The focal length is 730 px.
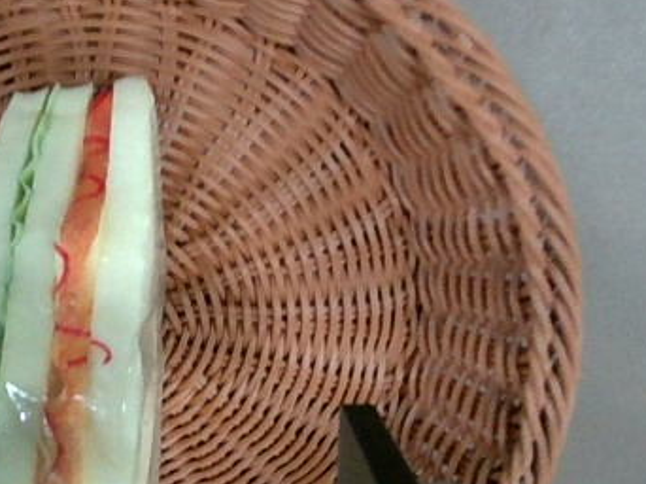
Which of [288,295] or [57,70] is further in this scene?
[288,295]

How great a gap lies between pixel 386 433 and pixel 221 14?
14.7 cm

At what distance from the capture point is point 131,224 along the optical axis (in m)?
0.193

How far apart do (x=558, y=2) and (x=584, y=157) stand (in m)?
0.055

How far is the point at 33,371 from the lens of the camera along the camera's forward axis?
0.170 metres

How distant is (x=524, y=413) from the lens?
0.232 m

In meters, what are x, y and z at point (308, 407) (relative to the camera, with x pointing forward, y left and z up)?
(0.271, 0.006, -0.059)

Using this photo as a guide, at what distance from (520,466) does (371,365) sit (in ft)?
0.193

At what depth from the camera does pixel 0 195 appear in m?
0.192

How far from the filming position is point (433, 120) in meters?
0.219

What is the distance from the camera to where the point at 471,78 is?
0.205 metres

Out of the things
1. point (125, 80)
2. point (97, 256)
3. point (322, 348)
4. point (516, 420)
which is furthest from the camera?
point (322, 348)

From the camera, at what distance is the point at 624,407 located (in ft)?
0.987

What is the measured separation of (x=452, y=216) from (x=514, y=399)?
0.058 m

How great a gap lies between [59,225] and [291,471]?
14.0 cm

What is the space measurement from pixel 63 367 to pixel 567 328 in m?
0.142

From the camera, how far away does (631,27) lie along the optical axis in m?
0.261

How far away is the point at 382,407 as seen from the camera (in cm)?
27.8

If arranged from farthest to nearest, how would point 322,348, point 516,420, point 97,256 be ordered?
point 322,348 → point 516,420 → point 97,256

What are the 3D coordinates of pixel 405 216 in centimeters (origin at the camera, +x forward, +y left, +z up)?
(25.9, -2.8, 0.9)

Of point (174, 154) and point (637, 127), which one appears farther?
point (637, 127)

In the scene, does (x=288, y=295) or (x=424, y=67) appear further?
(x=288, y=295)

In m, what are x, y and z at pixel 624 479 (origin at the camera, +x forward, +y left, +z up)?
(0.309, -0.115, -0.091)
